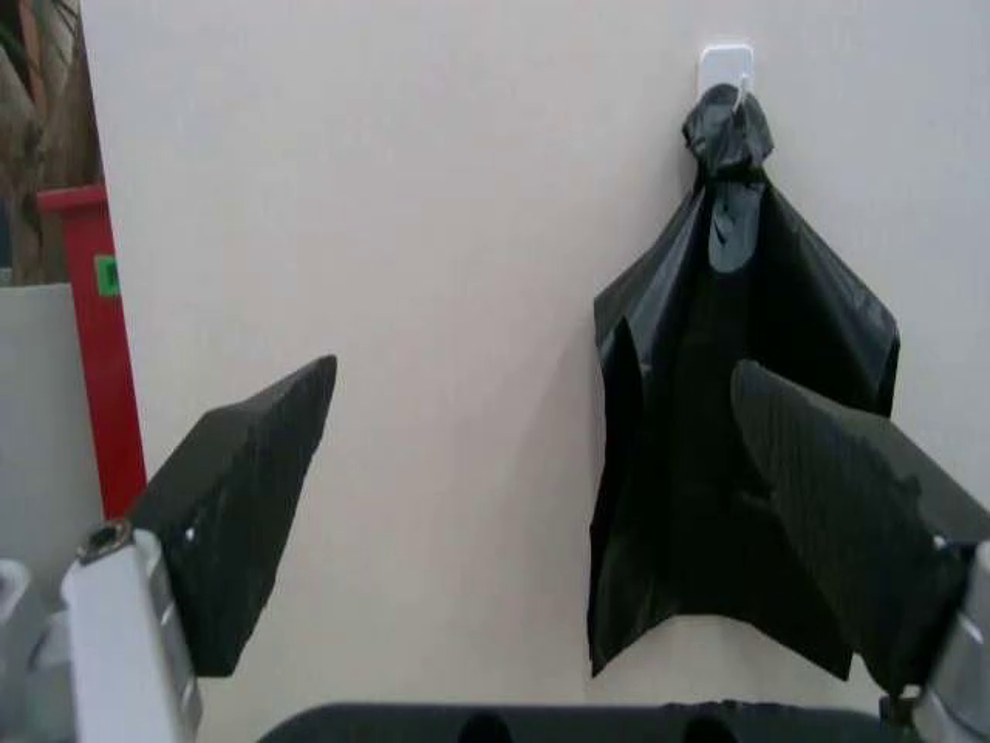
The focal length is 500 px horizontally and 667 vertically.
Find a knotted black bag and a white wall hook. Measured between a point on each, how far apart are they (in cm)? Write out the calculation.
Knotted black bag: at (695, 435), depth ~ 49.1 cm
White wall hook: at (724, 68), depth ~ 45.8 cm
Difference across the image ~ 25.7 cm
Depth difference = 49.1 - 45.8 = 3.3 cm
Straight-line distance = sqrt(difference across the image**2 + depth difference**2) = sqrt(25.7**2 + 3.3**2) = 25.9 cm
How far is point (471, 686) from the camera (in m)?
0.56
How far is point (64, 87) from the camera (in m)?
0.76
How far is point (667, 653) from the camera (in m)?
0.57
